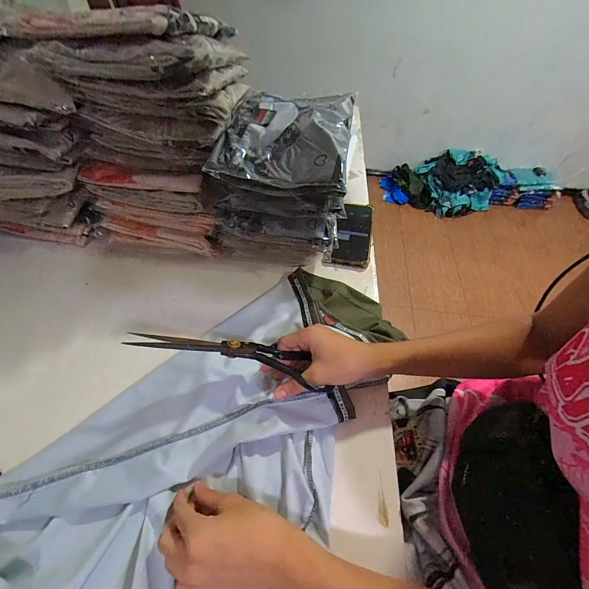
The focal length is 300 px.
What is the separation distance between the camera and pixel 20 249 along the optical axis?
1.806 ft

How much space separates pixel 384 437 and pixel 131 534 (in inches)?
11.91

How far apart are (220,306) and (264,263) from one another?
0.364 feet

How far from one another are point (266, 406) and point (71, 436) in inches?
9.52

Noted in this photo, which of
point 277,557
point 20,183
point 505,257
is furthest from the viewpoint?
point 505,257

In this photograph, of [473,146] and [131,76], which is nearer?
[131,76]

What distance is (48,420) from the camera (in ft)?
1.247

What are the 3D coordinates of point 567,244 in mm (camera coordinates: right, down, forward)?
(1593, -293, 1733)

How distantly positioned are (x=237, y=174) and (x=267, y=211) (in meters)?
0.069

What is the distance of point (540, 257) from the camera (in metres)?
1.706

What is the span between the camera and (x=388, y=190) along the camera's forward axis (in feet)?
6.611

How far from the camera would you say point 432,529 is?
371 millimetres

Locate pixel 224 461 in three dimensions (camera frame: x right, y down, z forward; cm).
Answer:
(-8.4, 19.9, 35.2)

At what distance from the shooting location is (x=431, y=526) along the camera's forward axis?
373mm

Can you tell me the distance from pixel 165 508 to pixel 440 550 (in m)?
0.326

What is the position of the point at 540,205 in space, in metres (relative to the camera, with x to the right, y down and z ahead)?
(1.560, -0.564, 1.882)

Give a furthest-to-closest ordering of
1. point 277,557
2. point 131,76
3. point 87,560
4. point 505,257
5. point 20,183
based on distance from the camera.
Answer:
point 505,257, point 20,183, point 131,76, point 87,560, point 277,557

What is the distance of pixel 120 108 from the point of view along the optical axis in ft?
1.217

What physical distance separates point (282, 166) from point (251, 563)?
433 millimetres

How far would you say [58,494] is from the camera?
0.321 m

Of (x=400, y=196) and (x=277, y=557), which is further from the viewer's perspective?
(x=400, y=196)

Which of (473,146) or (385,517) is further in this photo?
(473,146)

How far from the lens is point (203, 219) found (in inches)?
18.80
